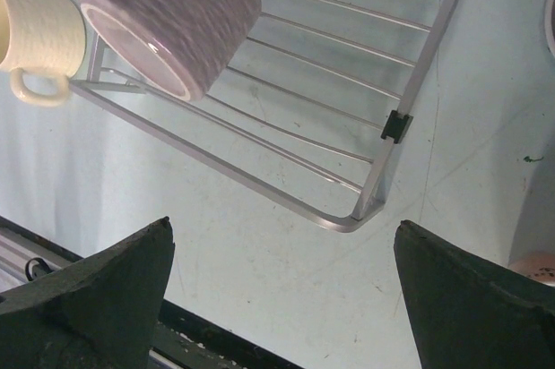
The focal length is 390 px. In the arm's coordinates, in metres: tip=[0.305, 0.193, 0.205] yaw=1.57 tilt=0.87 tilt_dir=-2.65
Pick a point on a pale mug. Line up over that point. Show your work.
Pale mug: at (26, 32)
Where the gripper would land: (377, 183)
Gap right in the picture ≈ -0.385 m
Gap up in the picture ≈ 0.138 m
Picture right, in the arm's axes = (cos(yaw), sin(yaw)) = (cos(1.57), sin(1.57)) = (0.001, 1.000)
Picture up, in the arm's axes = (-sin(yaw), cos(yaw)) = (-1.000, 0.001)
Move = gap right * picture right + gap up * picture up = -0.385 * (0.001, 1.000) + 0.138 * (-1.000, 0.001) = (-0.138, -0.385) m
New position = tip + move = (0.305, 0.193) + (-0.138, -0.385) = (0.167, -0.192) m
Length of the move = sqrt((-0.138)^2 + (-0.385)^2) = 0.409 m
Lined up before the move (within 0.02 m)? 0.409 >= 0.02, so no
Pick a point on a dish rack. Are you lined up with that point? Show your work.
Dish rack: at (216, 111)
Where the gripper would land: (377, 183)
Gap right in the picture ≈ -0.188 m
Gap up in the picture ≈ 0.052 m
Picture right, in the arm's axes = (cos(yaw), sin(yaw)) = (cos(1.57), sin(1.57)) = (0.001, 1.000)
Picture up, in the arm's axes = (-sin(yaw), cos(yaw)) = (-1.000, 0.001)
Move = gap right * picture right + gap up * picture up = -0.188 * (0.001, 1.000) + 0.052 * (-1.000, 0.001) = (-0.052, -0.188) m
New position = tip + move = (0.305, 0.193) + (-0.052, -0.188) = (0.253, 0.005) m
Length of the move = sqrt((-0.052)^2 + (-0.188)^2) = 0.195 m
Lined up (within 0.02 m)? 0.195 >= 0.02, so no
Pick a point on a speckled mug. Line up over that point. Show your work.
Speckled mug: at (171, 16)
Where the gripper would land: (377, 183)
Gap right in the picture ≈ -0.108 m
Gap up in the picture ≈ 0.103 m
Picture right, in the arm's axes = (cos(yaw), sin(yaw)) = (cos(1.57), sin(1.57)) = (0.001, 1.000)
Picture up, in the arm's axes = (-sin(yaw), cos(yaw)) = (-1.000, 0.001)
Move = gap right * picture right + gap up * picture up = -0.108 * (0.001, 1.000) + 0.103 * (-1.000, 0.001) = (-0.103, -0.108) m
New position = tip + move = (0.305, 0.193) + (-0.103, -0.108) = (0.202, 0.085) m
Length of the move = sqrt((-0.103)^2 + (-0.108)^2) = 0.149 m
Lined up before the move (within 0.02 m)? 0.149 >= 0.02, so no
